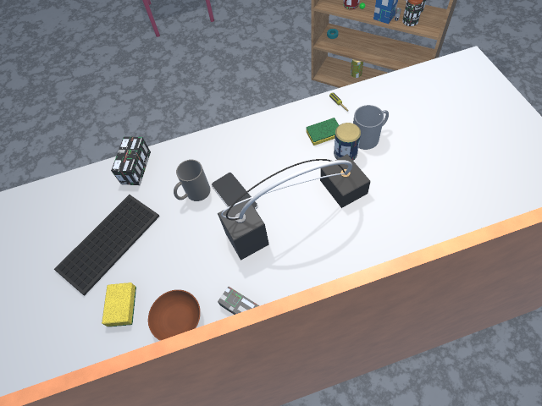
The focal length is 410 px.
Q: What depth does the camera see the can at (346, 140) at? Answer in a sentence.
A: The camera sees the can at (346, 140) at a depth of 119 centimeters.
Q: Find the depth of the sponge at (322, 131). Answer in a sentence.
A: The distance between the lens and the sponge at (322, 131) is 132 centimeters.
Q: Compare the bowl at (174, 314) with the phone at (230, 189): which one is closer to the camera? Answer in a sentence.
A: From the camera's viewpoint, the closer of the bowl at (174, 314) and the phone at (230, 189) is the bowl.
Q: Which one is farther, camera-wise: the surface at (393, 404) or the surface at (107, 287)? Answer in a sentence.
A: Of the two, the surface at (393, 404) and the surface at (107, 287), the farther is the surface at (393, 404).
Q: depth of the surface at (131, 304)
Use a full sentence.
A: The distance between the camera and the surface at (131, 304) comes out to 109 centimeters.
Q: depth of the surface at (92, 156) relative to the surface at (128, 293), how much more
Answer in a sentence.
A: The depth of the surface at (92, 156) exceeds that of the surface at (128, 293) by 118 centimeters.
